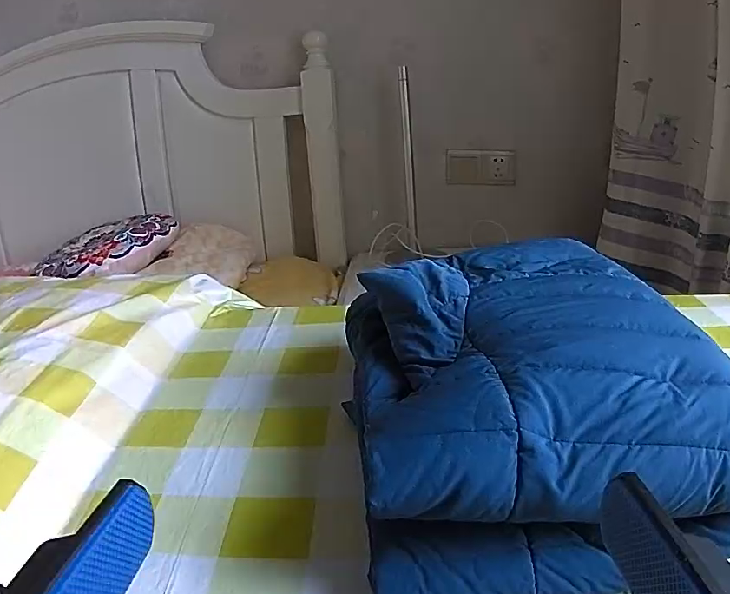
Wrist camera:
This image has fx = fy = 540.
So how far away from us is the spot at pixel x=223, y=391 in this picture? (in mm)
475 mm
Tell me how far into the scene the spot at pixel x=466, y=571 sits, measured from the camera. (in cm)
23.3 cm
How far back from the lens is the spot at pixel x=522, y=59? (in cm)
116.8 cm
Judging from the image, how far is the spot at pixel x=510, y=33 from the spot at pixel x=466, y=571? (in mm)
1231 mm
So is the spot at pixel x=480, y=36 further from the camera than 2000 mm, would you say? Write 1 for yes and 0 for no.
0
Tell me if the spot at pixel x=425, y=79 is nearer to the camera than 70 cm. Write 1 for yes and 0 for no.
0
